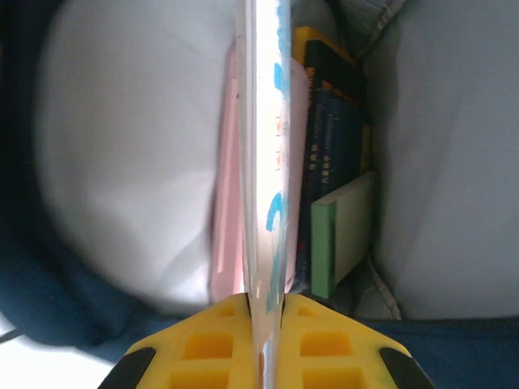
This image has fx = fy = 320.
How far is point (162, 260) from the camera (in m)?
0.211
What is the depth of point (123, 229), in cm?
19.2
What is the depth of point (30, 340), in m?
0.161
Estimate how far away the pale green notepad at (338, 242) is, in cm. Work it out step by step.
Actual size ~ 10.5 cm
Endpoints: (332, 293), (345, 185)
Size in pixels = sqrt((345 - 332)**2 + (293 - 185)**2) = 109 px
Distance = focal length * actual size / size in pixels = 320 * 10.5 / 109 = 30.8 cm
